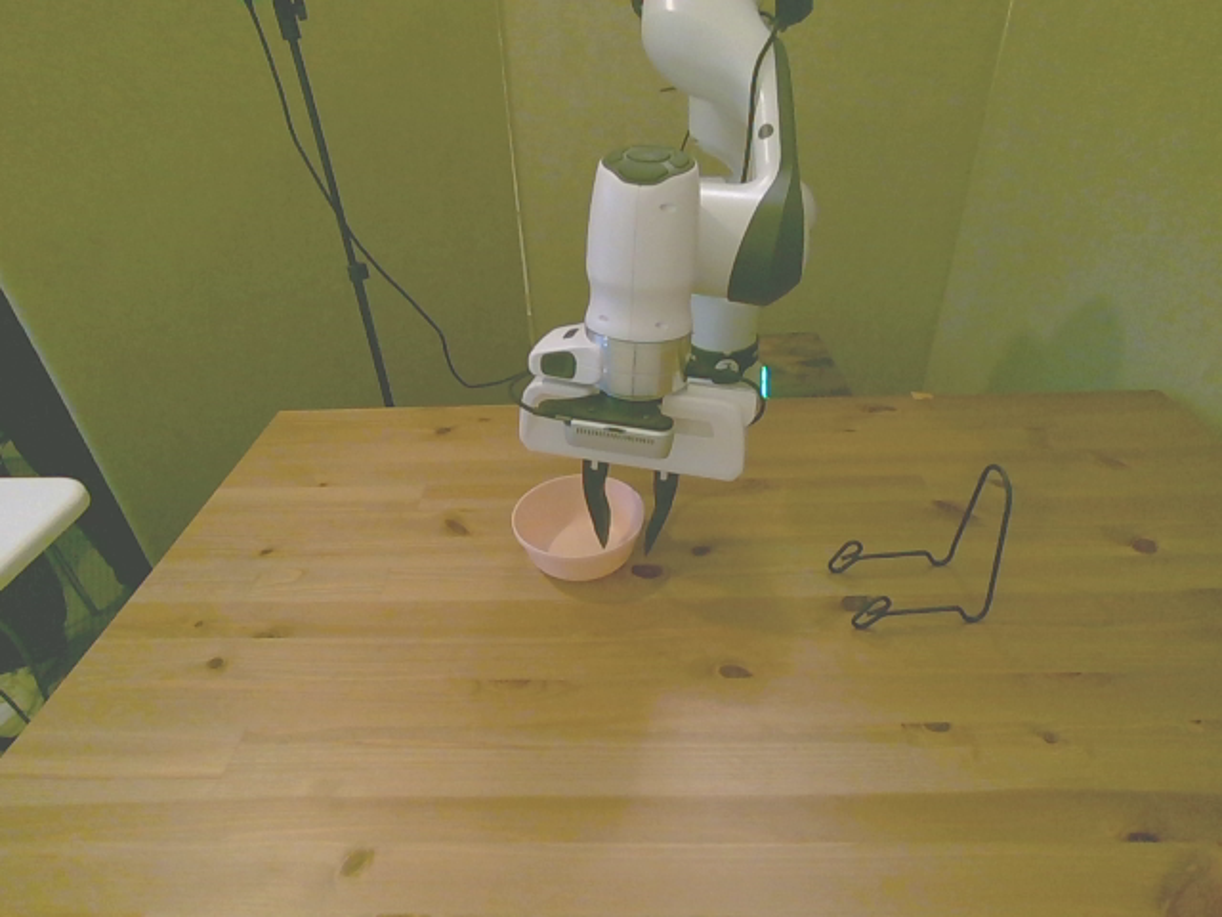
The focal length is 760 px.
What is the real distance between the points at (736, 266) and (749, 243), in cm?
2.1
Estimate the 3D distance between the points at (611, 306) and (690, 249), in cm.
7.1
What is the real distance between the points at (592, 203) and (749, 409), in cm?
20.5
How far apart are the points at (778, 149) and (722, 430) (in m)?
0.243
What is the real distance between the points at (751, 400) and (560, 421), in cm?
16.3
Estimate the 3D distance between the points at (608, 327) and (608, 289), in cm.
3.0
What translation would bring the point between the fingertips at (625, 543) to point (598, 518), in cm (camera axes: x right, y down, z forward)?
-2.5, -2.5, -1.9
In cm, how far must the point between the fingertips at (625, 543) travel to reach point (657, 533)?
4.2
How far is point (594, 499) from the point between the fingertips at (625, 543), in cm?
5.9
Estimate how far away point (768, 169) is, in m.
0.633
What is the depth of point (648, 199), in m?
0.528
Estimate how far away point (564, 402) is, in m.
0.646
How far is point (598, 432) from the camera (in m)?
0.648
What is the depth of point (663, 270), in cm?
55.0
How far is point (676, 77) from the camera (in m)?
0.714
